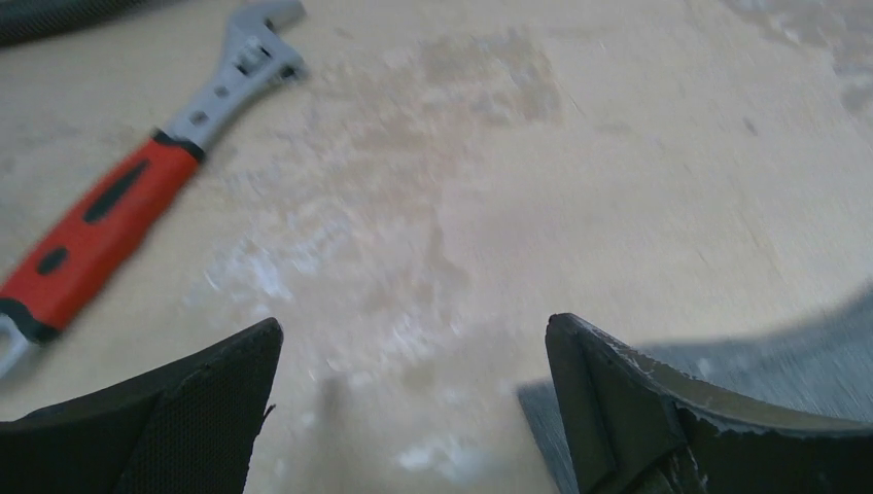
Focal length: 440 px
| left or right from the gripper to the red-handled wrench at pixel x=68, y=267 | left |
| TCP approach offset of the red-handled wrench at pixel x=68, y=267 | 4.1 centimetres |
